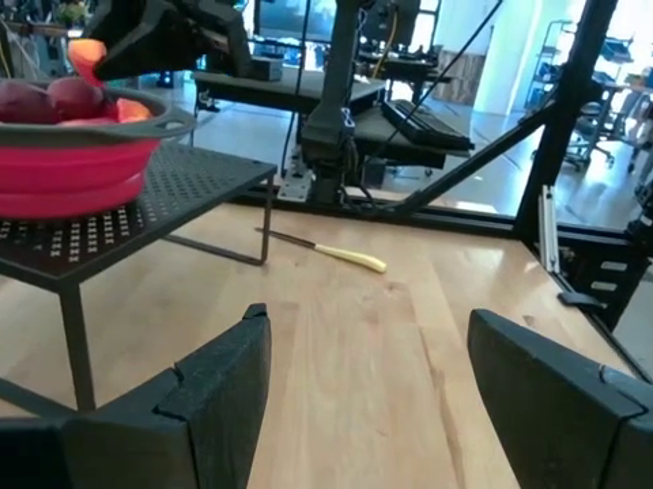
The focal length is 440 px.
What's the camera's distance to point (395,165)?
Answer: about 113.6 centimetres
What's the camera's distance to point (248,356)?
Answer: about 8.3 centimetres
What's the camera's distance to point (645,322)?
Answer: about 218.6 centimetres
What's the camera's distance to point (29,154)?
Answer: about 27.2 centimetres
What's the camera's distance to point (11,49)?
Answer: about 350.2 centimetres
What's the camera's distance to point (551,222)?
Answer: about 71.5 centimetres
